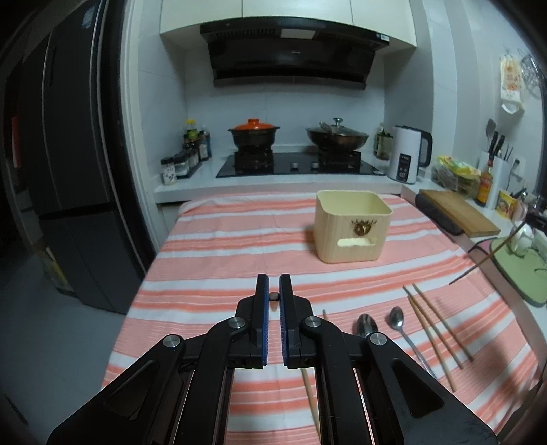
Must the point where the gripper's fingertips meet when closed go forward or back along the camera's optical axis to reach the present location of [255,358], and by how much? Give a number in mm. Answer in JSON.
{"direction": "back", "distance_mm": 67}

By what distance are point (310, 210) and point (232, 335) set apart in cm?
62.9

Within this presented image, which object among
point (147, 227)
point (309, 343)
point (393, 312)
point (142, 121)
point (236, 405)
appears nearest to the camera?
point (309, 343)

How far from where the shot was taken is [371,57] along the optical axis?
0.782 m

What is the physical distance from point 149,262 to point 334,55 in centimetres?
139.2

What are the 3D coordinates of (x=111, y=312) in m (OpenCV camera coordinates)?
(-1.146, 0.610, 1.096)

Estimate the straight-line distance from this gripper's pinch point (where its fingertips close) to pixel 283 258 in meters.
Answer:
0.354

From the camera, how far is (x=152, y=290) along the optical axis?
0.392 metres

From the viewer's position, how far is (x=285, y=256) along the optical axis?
1.595ft

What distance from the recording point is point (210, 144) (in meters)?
1.172

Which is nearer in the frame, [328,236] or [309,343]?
[309,343]

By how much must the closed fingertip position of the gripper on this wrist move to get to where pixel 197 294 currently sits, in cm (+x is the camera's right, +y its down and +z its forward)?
(-14.7, 9.9, 25.4)

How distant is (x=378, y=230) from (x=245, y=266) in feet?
0.993

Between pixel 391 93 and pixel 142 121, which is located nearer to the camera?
pixel 142 121

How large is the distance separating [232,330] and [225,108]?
130.0 cm

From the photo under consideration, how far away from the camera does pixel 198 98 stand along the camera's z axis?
105.8 centimetres

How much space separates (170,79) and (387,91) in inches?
50.87

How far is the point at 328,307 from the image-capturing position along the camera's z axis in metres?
0.356

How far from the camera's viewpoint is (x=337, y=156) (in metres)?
0.967

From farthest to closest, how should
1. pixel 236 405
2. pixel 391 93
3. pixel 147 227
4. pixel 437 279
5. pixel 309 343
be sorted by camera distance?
pixel 391 93 → pixel 147 227 → pixel 437 279 → pixel 236 405 → pixel 309 343

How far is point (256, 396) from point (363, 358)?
25.1 centimetres

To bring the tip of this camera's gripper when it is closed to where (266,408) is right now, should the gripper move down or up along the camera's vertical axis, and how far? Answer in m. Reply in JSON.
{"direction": "down", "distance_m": 0.209}

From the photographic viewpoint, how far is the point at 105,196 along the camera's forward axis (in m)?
0.672

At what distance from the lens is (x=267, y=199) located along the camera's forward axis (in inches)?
28.33

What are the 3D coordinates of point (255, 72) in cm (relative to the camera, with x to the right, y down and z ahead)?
(-8.5, -83.3, 92.3)

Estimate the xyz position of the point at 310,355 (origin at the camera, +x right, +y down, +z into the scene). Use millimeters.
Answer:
(14, 46, 64)

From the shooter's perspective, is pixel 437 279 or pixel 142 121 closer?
pixel 437 279
